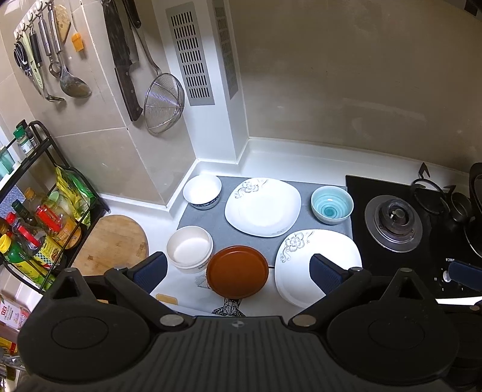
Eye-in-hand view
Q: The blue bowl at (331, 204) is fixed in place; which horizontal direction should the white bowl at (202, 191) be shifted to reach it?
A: Right
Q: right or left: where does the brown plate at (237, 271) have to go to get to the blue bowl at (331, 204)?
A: Right
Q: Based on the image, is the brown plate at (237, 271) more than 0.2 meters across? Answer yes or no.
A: No
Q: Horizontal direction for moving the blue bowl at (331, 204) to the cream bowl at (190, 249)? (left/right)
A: Left
